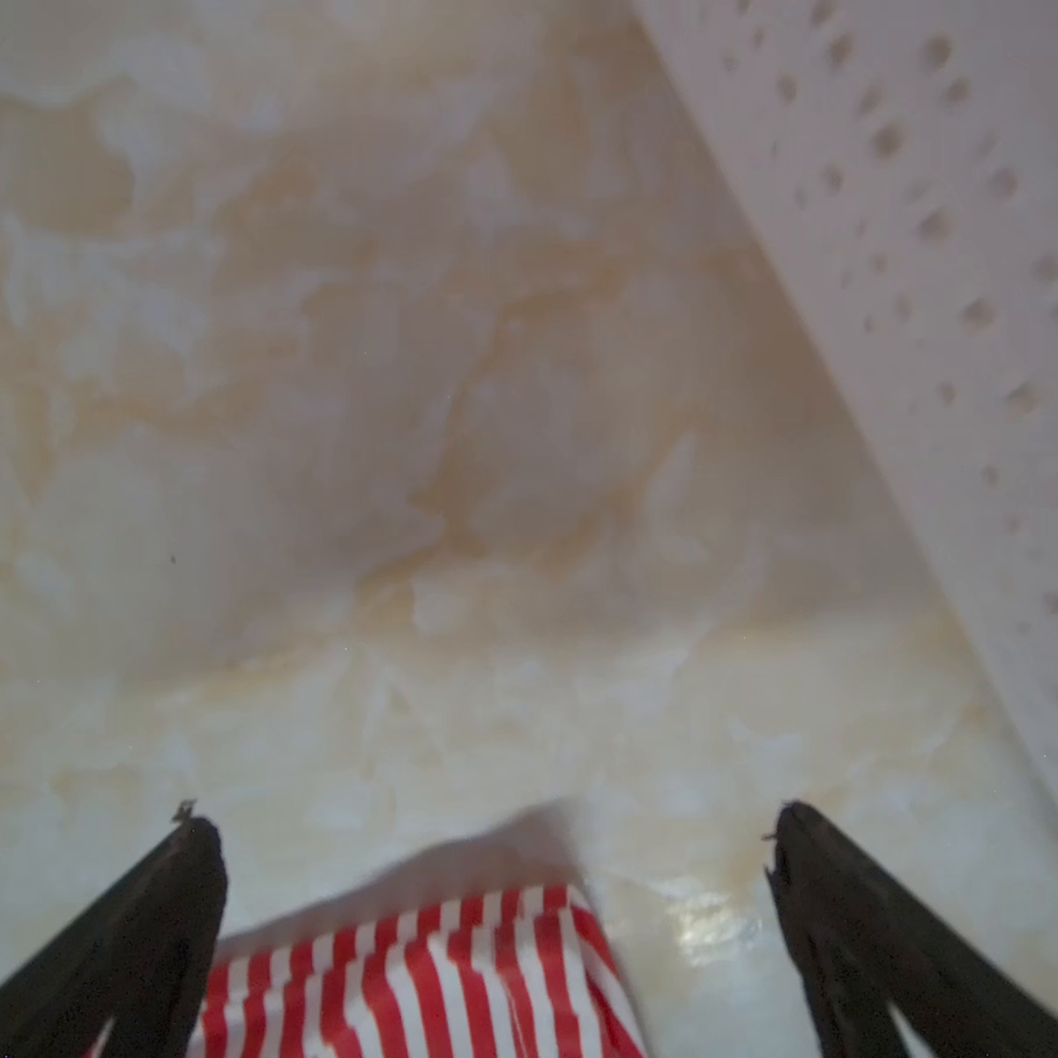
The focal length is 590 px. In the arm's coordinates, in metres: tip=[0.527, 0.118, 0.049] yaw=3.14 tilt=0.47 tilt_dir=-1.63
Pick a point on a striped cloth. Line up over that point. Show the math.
Striped cloth: at (482, 975)
Spot straight below the gripper: (502, 769)
Gap right in the image ≈ -0.004 m
Gap up in the image ≈ -0.041 m
Image right, in the arm's axes = (cos(yaw), sin(yaw)) = (cos(3.14), sin(3.14)) = (-1.000, 0.002)
Image up, in the arm's axes = (-sin(yaw), cos(yaw)) = (-0.002, -1.000)
Move = gap right × image right + gap up × image up = -0.004 × (-1.000, 0.002) + (-0.041) × (-0.002, -1.000) = (0.004, 0.041) m
Target = tip + move = (0.527, 0.118) + (0.004, 0.041) = (0.531, 0.159) m
Length of the move = √(0.004² + 0.041²) = 0.041 m
Lined up before moving (within 0.02 m)? 0.041 ≥ 0.02, so no
